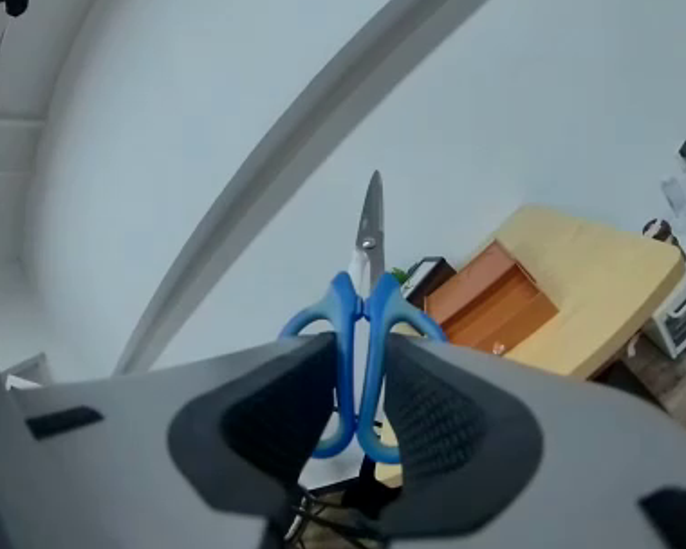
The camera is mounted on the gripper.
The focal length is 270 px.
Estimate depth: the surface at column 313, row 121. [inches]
approx. 33.8 inches
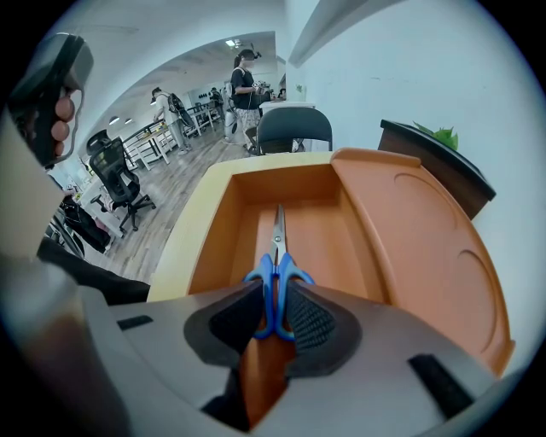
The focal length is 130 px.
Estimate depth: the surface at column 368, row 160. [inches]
approx. 4.9 inches
